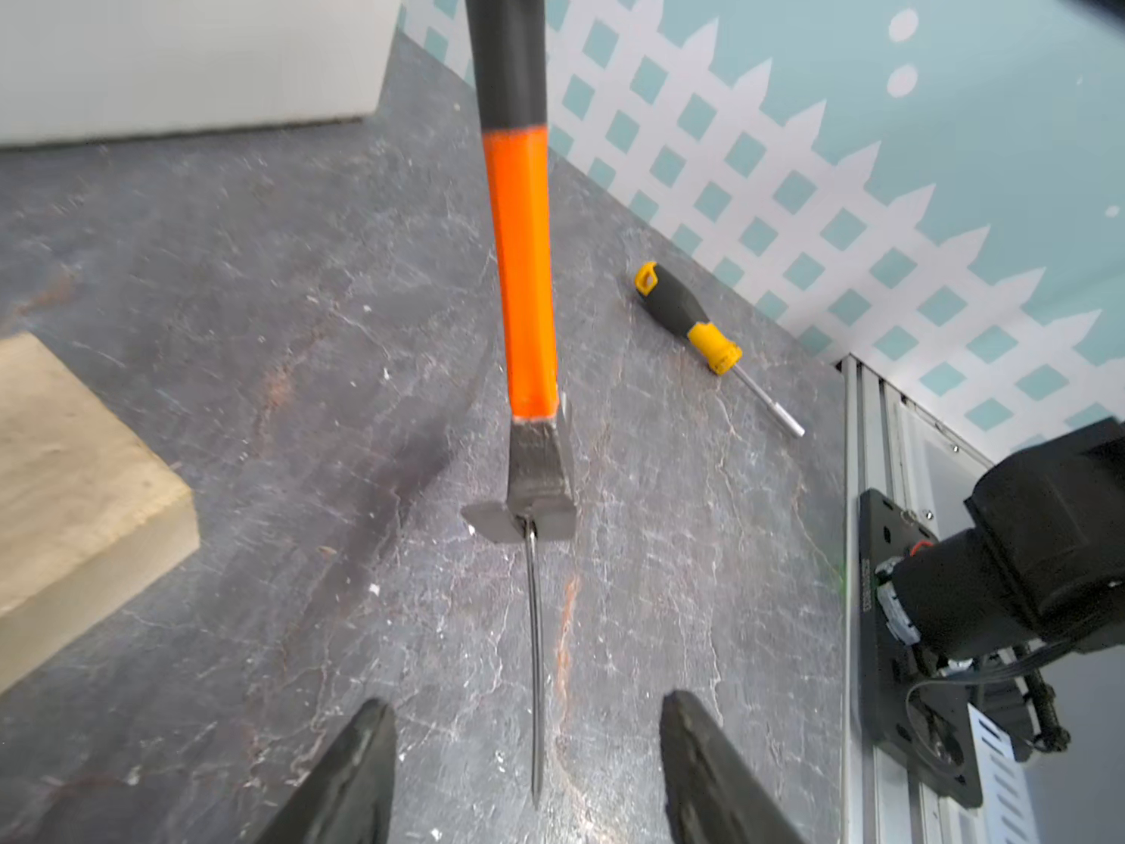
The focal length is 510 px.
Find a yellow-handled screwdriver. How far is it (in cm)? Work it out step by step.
Location: (668, 300)
Opposite edges: (638, 270), (803, 435)
Apparent size = √((803 - 638)² + (435 - 270)²) = 233 px
True size ≈ 18.3 cm
Depth = focal length × true size / apparent size = 510 × 18.3 / 233 = 40.1 cm
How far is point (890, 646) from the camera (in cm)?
31.2
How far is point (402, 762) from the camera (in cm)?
18.1
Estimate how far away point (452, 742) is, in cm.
19.2
